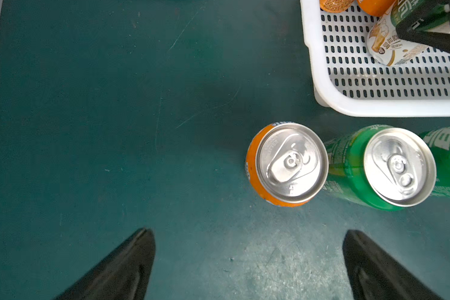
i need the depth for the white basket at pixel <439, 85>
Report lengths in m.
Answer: About 0.277 m.
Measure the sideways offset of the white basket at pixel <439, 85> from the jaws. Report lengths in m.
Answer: 0.262 m right.
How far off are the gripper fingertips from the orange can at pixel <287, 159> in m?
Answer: About 0.064 m.
